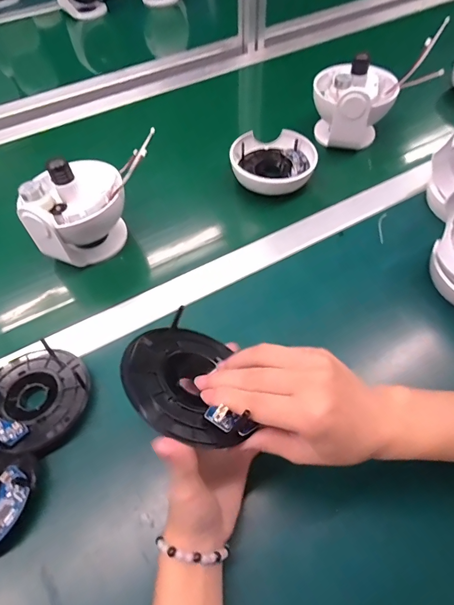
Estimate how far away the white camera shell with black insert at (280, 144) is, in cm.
52.2
